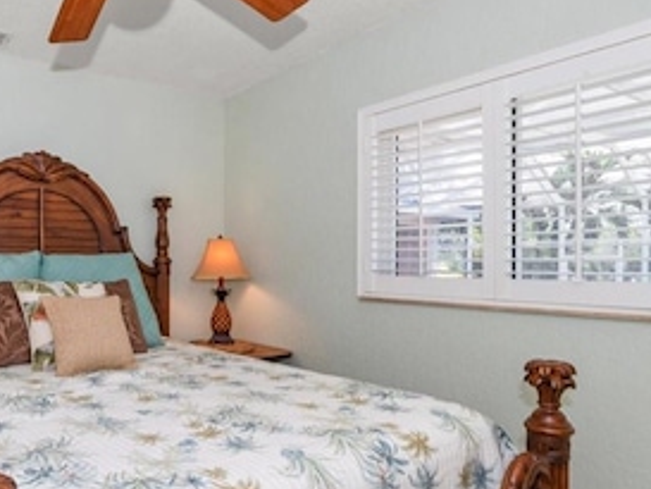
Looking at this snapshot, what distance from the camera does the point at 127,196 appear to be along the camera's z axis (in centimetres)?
363

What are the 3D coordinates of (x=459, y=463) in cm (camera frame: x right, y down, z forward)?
(33, 60, 171)

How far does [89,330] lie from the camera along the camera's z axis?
2270mm

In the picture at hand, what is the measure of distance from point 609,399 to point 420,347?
0.78m

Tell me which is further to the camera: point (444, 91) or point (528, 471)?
point (444, 91)

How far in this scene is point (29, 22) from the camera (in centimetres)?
274

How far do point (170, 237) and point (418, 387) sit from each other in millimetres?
1862

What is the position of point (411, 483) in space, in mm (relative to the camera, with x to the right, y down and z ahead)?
(191, 604, 1556)

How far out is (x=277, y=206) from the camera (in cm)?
379

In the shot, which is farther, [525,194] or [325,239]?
[325,239]

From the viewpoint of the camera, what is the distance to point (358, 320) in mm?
3271

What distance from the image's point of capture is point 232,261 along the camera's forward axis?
370 cm

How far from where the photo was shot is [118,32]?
9.66ft

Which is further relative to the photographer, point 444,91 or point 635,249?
point 444,91

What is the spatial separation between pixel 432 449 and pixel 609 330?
3.56 ft

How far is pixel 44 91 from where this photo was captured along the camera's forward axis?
10.7 ft

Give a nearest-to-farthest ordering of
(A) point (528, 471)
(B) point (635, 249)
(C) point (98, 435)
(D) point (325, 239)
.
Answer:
1. (C) point (98, 435)
2. (A) point (528, 471)
3. (B) point (635, 249)
4. (D) point (325, 239)

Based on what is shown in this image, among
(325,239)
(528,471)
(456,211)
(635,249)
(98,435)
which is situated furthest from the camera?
(325,239)

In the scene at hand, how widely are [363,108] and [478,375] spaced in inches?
57.4

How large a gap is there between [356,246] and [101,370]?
155 cm

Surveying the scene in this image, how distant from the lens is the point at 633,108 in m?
2.43

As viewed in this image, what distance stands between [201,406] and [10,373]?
97cm

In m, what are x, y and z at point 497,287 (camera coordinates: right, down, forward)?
(0.66, 0.19, 2.74)
